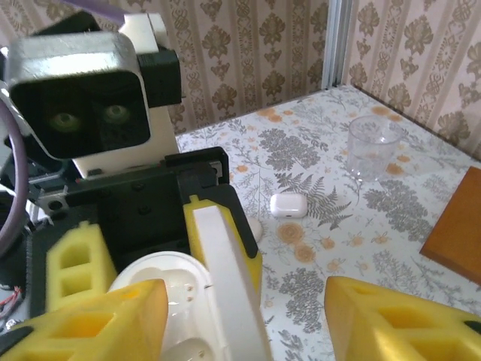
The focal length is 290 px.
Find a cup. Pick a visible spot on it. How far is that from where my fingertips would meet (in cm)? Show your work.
Where the fingertips would meet: pixel (246, 292), depth ≈ 9.3 cm
Cup: pixel (374, 135), depth ≈ 51.8 cm
Forward = object depth - fingertip depth = 51.8 - 9.3 = 42.5 cm
Right of the fingertips ≈ 23.3 cm
Down from the fingertips ≈ -11.4 cm
Total distance = √(forward² + right² + down²) = √(42.5² + 23.3² + (-11.4)²) = 49.8 cm
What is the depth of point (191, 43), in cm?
64.8
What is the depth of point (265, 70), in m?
0.761
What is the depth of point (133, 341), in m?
0.069
